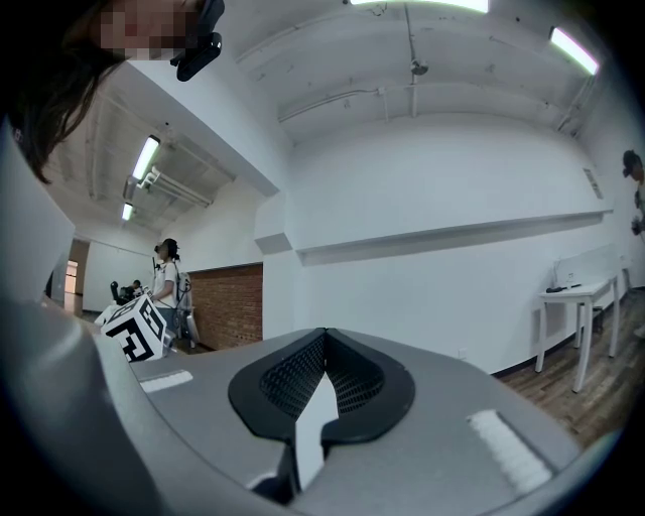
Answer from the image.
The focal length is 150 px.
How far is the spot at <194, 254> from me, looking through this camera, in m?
approx. 2.370 m

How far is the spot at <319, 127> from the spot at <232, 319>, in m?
approx. 2.821 m

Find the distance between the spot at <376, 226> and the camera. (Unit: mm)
approx. 1220 mm

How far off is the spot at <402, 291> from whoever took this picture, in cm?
approx. 116.5 cm

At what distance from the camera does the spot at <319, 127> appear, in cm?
approx. 162.0 cm

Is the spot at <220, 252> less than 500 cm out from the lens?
yes

